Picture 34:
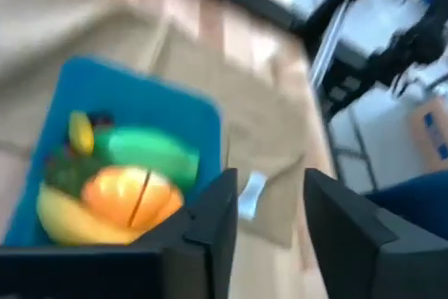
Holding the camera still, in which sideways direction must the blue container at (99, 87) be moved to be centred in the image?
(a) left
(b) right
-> (b) right
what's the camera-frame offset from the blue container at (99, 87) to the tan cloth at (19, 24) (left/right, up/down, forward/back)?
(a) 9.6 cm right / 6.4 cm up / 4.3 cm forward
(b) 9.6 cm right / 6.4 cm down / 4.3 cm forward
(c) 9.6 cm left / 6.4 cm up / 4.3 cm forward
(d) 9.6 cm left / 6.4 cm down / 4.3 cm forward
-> (c) 9.6 cm left / 6.4 cm up / 4.3 cm forward
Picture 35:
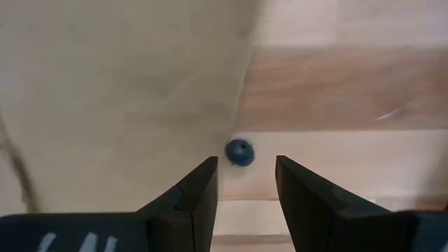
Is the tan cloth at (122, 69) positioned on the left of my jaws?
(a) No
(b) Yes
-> (b) Yes
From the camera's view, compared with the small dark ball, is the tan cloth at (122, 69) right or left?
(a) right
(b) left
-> (b) left
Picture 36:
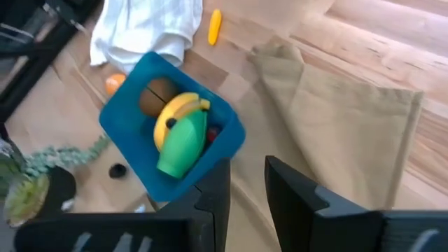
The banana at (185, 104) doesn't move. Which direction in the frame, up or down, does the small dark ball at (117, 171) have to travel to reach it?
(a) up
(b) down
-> (a) up
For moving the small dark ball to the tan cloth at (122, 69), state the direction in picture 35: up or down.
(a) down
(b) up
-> (b) up
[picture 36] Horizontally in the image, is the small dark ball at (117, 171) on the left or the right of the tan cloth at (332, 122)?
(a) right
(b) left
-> (b) left
